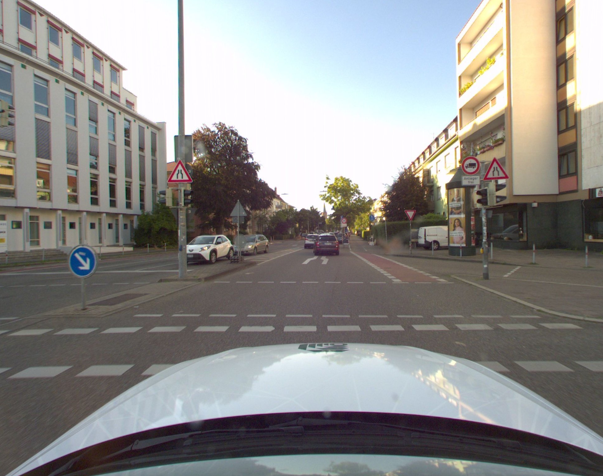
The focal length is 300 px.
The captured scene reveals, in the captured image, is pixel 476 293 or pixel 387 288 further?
pixel 387 288

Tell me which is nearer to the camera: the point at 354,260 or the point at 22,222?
the point at 354,260

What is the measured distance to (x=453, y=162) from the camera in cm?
2880

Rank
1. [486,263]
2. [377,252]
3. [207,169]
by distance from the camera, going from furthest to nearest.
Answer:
1. [207,169]
2. [377,252]
3. [486,263]

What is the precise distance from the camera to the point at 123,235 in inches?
1473

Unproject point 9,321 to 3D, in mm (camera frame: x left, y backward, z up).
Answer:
(5268, -5829, -1496)

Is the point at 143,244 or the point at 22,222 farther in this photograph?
the point at 143,244

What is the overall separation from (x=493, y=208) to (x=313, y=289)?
61.9 feet

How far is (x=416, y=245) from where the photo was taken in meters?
26.9

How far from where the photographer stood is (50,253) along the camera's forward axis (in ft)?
89.1

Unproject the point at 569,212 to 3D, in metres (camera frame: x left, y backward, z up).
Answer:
(-16.45, -17.38, 1.53)

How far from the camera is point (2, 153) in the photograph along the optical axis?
24.2 metres

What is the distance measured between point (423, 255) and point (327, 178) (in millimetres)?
31488

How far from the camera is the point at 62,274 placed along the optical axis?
13888 millimetres

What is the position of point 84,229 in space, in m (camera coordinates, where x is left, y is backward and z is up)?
(20.83, -30.38, 0.84)

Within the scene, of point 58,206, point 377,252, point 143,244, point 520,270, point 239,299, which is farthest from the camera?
point 143,244

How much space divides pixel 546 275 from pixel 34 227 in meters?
36.4

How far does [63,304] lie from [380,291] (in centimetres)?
751

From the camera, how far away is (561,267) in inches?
489

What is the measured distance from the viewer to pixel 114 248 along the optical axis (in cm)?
3398

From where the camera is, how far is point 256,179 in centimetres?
4260

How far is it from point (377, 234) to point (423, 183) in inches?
360

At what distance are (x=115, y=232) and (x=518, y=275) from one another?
129 ft
